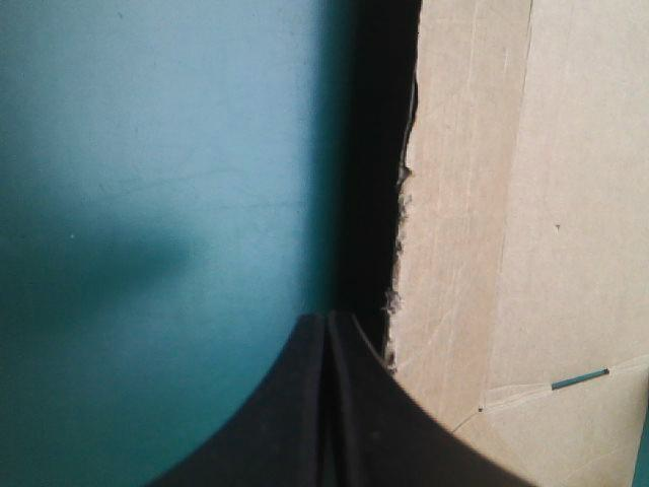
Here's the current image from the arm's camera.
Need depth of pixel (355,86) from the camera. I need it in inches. It's about 7.5in away.
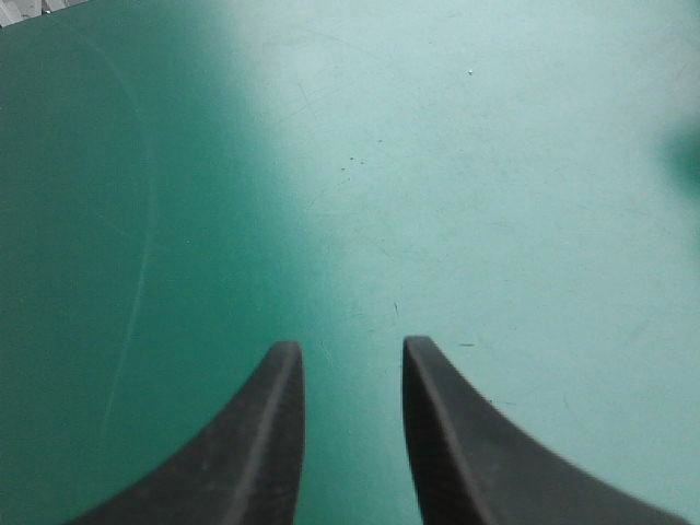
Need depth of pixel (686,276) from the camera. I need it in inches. It's about 13.0in away.
